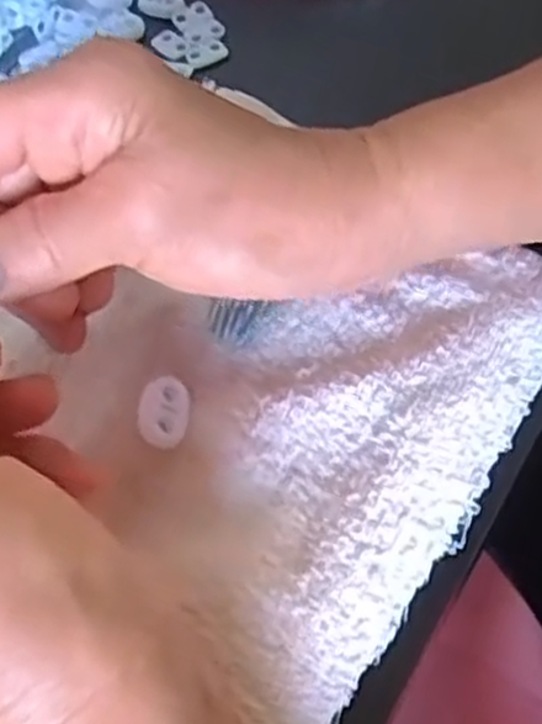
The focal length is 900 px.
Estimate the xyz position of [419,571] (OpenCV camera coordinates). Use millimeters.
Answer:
(43, 60, 266)

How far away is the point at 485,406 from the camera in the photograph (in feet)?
0.910

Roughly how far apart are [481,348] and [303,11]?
22.2cm

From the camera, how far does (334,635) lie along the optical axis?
25.7 centimetres

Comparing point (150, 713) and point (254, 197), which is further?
point (254, 197)

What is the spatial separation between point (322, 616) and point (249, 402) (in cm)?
7.1

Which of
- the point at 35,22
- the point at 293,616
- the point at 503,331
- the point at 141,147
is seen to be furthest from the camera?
the point at 35,22

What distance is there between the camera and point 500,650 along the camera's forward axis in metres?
0.907

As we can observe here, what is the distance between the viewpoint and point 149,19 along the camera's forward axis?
1.379ft

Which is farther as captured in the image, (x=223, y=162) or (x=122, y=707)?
(x=223, y=162)

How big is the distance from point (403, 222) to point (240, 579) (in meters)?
0.110

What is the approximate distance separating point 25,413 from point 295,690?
0.104 metres

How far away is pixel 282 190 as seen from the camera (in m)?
0.238

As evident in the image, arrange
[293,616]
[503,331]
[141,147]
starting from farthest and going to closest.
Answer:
1. [503,331]
2. [293,616]
3. [141,147]

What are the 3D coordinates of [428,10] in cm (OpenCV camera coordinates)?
(7.5, -16.7, 41.0)

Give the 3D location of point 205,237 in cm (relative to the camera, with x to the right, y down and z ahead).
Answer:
(-1.7, -3.2, 23.3)

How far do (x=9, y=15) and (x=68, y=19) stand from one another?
0.084ft

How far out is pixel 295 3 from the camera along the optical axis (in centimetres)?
42.0

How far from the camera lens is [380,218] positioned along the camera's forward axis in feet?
0.821

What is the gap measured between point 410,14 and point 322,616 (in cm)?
28.8

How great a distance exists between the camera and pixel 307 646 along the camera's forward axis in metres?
0.255

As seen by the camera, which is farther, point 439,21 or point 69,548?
point 439,21

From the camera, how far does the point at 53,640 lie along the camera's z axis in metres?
0.194
